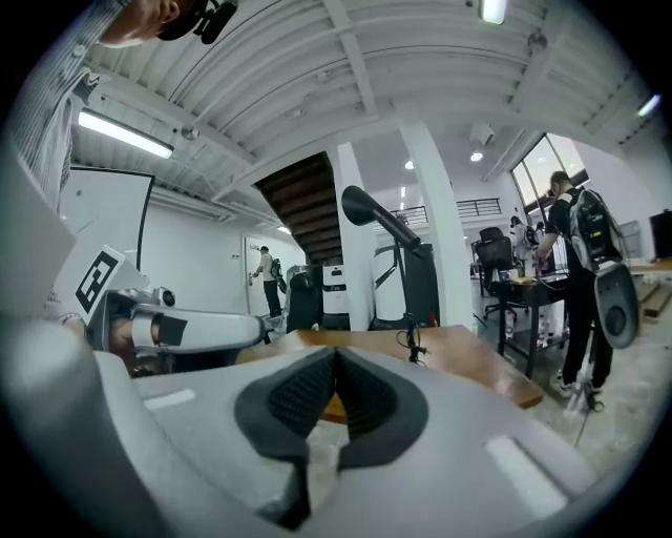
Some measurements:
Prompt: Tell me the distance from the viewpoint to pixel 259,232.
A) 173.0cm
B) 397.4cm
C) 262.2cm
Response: B

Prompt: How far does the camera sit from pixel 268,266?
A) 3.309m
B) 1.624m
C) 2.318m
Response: A

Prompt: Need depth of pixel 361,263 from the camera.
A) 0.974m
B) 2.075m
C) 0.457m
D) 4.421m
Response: B

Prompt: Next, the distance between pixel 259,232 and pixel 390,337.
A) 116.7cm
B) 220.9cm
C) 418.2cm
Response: C

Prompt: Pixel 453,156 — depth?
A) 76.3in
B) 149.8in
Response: B

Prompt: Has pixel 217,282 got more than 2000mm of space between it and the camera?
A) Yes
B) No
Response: A

